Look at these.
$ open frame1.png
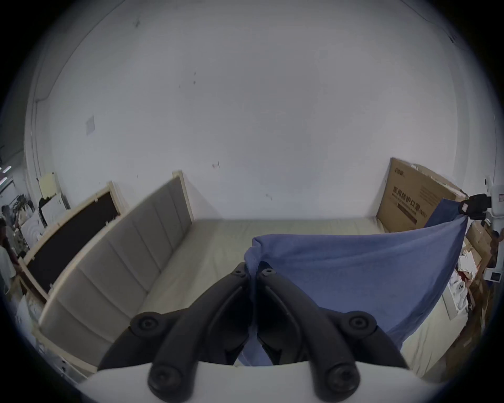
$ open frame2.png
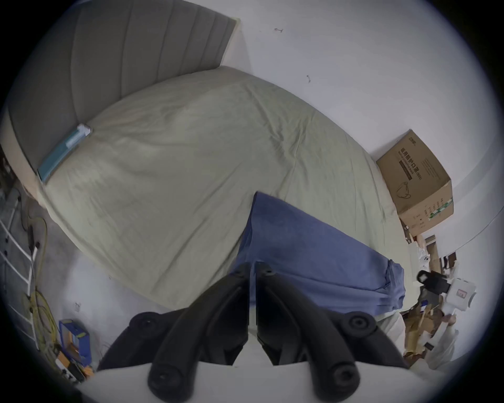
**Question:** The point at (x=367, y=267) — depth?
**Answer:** approx. 29.5 cm

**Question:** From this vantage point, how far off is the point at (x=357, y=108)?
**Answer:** approx. 76.5 cm

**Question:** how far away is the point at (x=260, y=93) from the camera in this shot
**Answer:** approx. 56.8 cm

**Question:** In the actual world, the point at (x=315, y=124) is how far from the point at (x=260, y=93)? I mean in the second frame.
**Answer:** approx. 30.7 cm

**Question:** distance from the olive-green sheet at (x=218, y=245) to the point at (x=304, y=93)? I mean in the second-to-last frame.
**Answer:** approx. 99.7 cm

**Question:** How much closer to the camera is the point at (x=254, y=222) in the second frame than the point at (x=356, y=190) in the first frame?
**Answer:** 65.8 cm

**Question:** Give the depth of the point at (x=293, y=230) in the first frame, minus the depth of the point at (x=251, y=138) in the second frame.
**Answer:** 56.7 cm

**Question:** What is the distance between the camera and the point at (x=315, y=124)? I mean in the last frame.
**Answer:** approx. 63.1 cm

